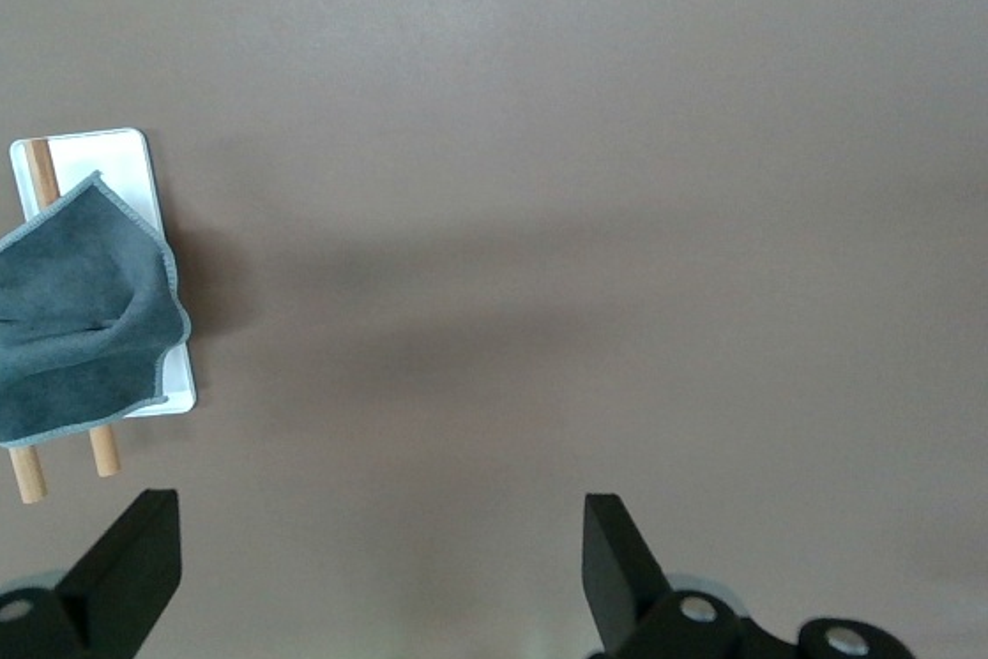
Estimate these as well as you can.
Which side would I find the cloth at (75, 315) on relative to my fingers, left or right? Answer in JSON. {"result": "left"}
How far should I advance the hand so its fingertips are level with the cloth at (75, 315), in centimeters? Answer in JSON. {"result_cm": 26.6}
